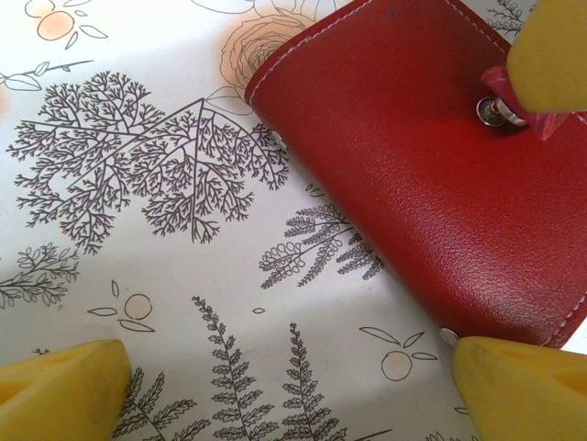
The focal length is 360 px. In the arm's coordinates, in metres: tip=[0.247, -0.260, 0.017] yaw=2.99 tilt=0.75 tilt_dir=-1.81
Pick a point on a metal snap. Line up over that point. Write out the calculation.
Metal snap: pixel (495, 110)
Going straight down, the gripper lands at: (302, 351)
Offset right in the picture ~ 0.051 m
Offset up in the picture ~ 0.060 m
Picture right, in the arm's axes = (cos(yaw), sin(yaw)) = (cos(2.99), sin(2.99)) = (-0.989, 0.151)
Picture up, in the arm's axes = (-sin(yaw), cos(yaw)) = (-0.151, -0.989)
Move = offset right * picture right + offset up * picture up = 0.051 * (-0.989, 0.151) + 0.060 * (-0.151, -0.989) = (-0.059, -0.052) m
New position = tip + move = (0.247, -0.260) + (-0.059, -0.052) = (0.188, -0.312) m
Distance to move = sqrt((-0.059)**2 + (-0.052)**2) = 0.079 m
Lined up before moving (within 0.02 m)? 0.079 >= 0.02, so no
